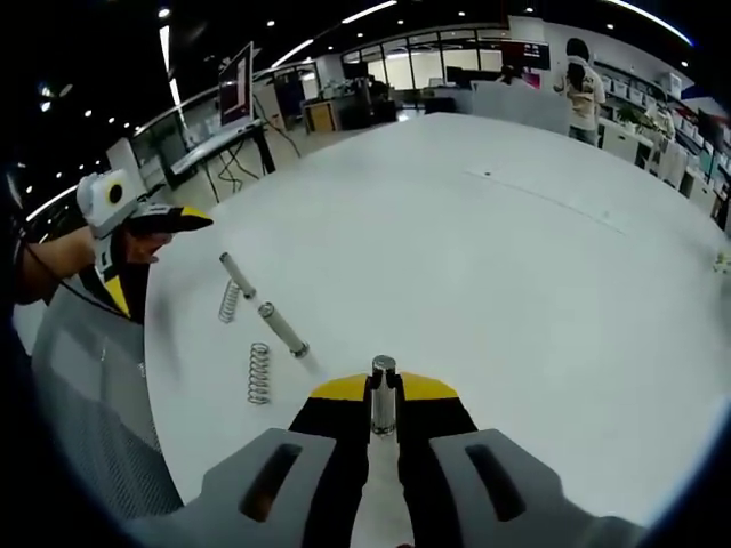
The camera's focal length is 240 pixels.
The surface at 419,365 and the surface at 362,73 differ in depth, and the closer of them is the surface at 419,365.
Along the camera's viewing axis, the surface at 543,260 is 20.3 cm out.
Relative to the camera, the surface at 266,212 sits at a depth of 38.9 cm.
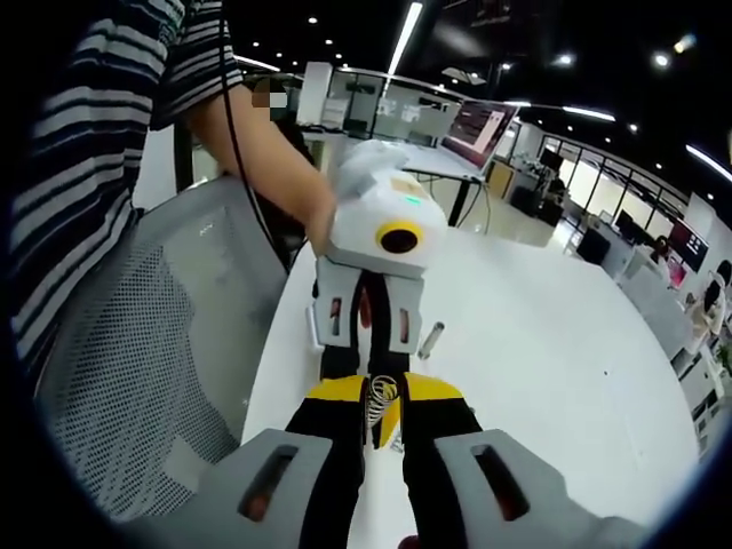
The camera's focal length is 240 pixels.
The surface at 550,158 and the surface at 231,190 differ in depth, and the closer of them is the surface at 231,190.
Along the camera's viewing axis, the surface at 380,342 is 16.7 cm out.
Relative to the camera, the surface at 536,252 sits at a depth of 66.8 cm.
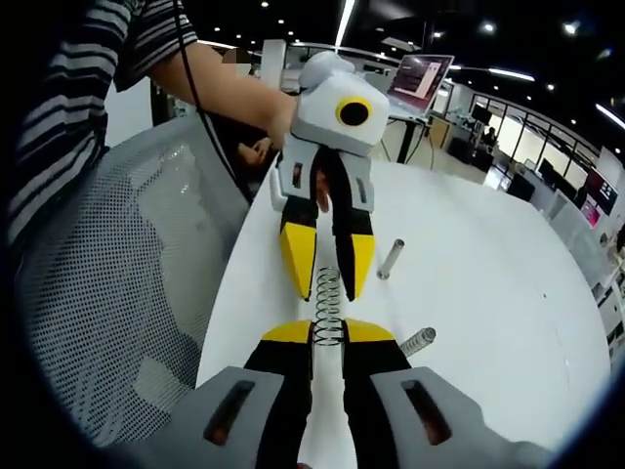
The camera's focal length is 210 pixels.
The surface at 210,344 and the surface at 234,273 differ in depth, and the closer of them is the surface at 210,344.
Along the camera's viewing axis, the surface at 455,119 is 372.4 cm out.
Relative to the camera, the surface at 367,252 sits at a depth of 14.8 cm.
